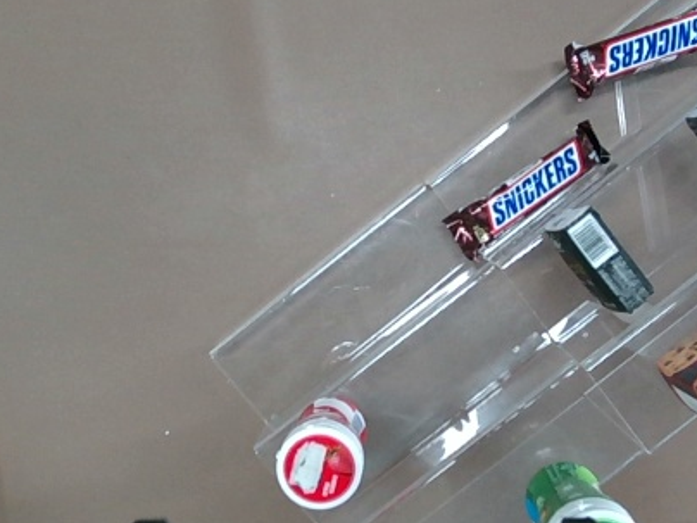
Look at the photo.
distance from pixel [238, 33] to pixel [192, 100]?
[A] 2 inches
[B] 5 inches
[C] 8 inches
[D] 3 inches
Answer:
[D] 3 inches
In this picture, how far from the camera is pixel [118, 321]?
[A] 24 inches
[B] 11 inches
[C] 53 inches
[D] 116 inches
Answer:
[A] 24 inches
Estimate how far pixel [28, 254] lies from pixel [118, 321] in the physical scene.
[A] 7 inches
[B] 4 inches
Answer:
[B] 4 inches
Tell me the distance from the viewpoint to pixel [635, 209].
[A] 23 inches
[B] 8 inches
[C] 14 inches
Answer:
[A] 23 inches
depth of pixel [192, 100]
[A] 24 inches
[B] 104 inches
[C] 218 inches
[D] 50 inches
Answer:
[A] 24 inches
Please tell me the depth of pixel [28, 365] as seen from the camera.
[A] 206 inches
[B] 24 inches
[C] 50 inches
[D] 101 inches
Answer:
[B] 24 inches
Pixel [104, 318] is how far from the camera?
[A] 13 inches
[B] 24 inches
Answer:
[B] 24 inches
